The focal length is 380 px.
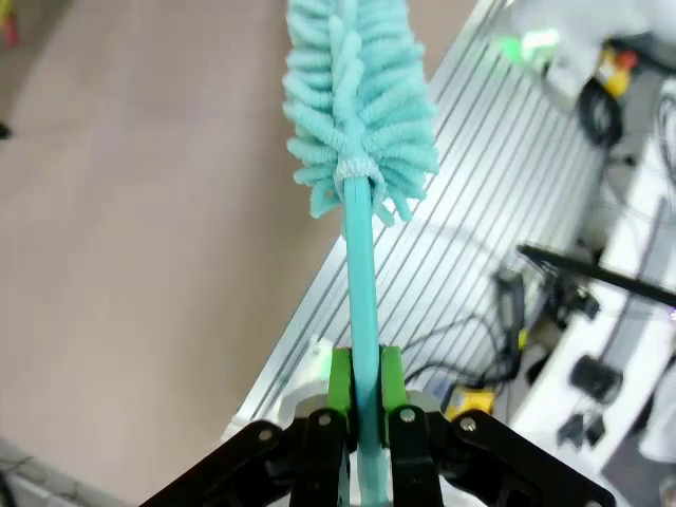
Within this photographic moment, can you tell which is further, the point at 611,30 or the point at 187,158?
the point at 611,30

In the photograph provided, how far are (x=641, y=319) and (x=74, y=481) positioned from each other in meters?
1.161

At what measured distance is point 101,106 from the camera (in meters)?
0.321

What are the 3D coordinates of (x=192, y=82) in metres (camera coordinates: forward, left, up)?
(0.344, 0.153, 0.182)

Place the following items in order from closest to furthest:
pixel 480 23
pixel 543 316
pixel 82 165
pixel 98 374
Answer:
pixel 82 165, pixel 98 374, pixel 480 23, pixel 543 316

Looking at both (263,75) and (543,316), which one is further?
(543,316)

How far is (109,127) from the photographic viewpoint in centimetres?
32.9

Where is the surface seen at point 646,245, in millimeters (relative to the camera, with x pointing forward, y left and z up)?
(660, -676, 33)

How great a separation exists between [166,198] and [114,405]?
264 mm

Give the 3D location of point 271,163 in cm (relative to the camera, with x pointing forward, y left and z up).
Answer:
(38.8, 7.3, 10.1)

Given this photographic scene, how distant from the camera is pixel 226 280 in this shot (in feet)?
1.321

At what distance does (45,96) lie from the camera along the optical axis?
0.296 meters

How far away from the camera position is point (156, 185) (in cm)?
35.9

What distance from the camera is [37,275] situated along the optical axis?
33.5 cm

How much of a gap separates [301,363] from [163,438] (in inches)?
9.84

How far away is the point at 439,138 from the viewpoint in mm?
582

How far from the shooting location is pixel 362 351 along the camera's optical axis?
0.130 m

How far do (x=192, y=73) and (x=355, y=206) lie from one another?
0.310 metres

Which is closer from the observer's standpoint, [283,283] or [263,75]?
[263,75]

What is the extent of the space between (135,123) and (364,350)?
0.347 meters

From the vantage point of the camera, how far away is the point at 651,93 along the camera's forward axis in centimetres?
60.0

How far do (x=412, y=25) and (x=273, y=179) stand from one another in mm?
246

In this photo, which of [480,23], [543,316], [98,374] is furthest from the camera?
[543,316]
